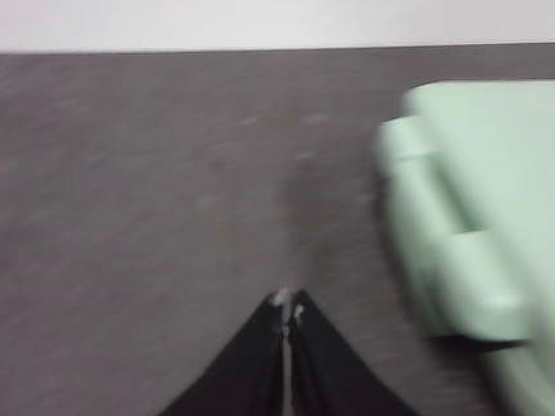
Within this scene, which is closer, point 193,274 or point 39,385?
point 39,385

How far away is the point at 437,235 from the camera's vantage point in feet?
0.947

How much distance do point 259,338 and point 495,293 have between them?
0.571 ft

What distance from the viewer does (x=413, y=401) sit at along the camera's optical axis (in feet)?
0.975

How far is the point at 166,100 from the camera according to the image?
0.595 metres

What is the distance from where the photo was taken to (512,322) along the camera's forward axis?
24.3 centimetres

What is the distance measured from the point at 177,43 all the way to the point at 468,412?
0.555 meters

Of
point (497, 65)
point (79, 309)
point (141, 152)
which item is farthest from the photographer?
point (497, 65)

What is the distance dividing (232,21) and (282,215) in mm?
359

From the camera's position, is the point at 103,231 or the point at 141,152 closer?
the point at 103,231

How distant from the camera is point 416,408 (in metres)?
0.294

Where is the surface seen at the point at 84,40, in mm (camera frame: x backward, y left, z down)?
(-698, 230, -200)

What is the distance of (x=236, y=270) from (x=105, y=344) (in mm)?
90

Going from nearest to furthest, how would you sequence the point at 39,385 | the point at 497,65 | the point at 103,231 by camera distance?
1. the point at 39,385
2. the point at 103,231
3. the point at 497,65

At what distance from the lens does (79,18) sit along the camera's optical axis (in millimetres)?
683

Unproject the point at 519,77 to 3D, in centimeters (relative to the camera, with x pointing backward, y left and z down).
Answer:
(-62.0, -25.8, -14.0)

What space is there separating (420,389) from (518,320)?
0.260 ft

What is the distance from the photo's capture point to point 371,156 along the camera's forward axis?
1.630 ft

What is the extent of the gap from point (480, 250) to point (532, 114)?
0.142 meters

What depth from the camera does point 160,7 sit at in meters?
0.681

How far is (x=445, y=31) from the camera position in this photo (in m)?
0.714

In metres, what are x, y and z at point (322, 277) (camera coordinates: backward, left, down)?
(-0.372, -0.028, 0.044)
